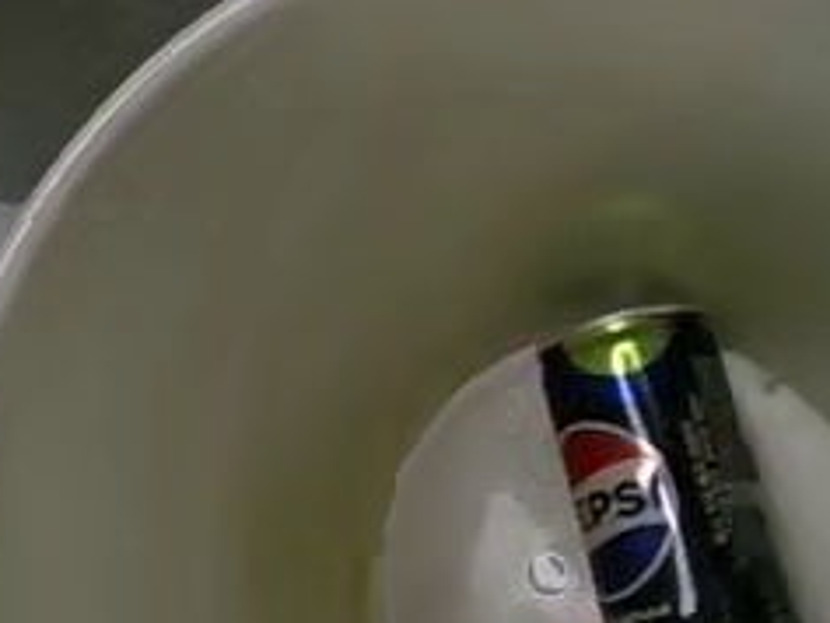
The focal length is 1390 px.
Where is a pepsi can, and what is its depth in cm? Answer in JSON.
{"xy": [670, 512], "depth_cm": 36.7}
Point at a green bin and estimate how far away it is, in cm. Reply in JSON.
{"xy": [204, 460], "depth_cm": 31.7}
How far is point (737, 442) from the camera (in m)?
0.381
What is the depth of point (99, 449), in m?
0.274
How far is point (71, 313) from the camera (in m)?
0.261
